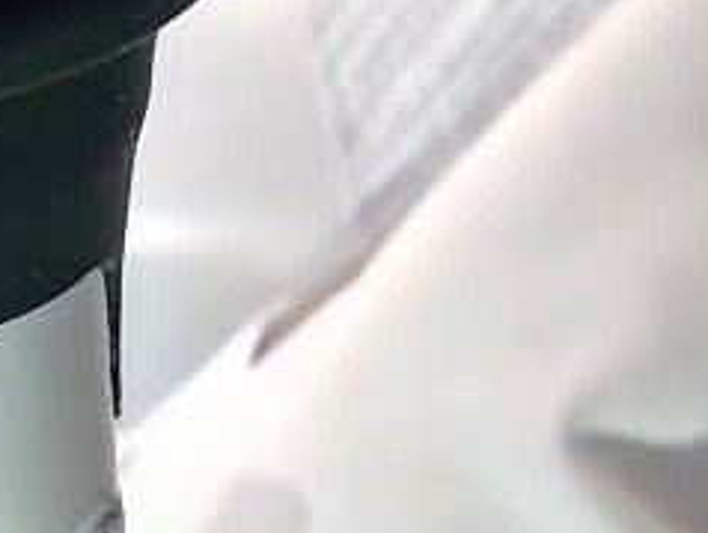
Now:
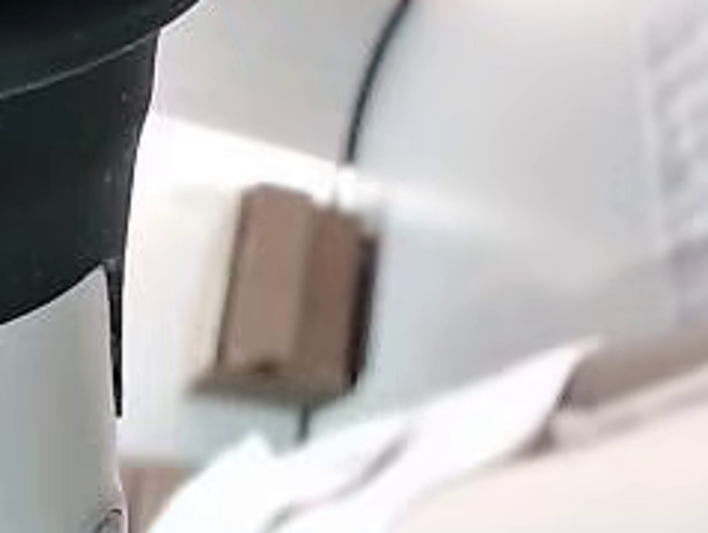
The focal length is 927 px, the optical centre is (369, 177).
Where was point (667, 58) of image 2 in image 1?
[326, 31]
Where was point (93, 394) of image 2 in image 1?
on the gripper
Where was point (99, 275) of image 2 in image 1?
on the gripper
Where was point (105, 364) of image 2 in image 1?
on the gripper
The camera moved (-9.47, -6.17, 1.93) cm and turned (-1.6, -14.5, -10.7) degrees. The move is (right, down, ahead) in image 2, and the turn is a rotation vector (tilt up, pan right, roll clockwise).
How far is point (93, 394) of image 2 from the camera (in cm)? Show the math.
Same point in image 1: it moves with the camera, so can't triangulate
Depth by eye ≈ 7.6 cm
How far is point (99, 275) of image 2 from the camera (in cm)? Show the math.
Same point in image 1: it moves with the camera, so can't triangulate
Depth by eye ≈ 7.1 cm
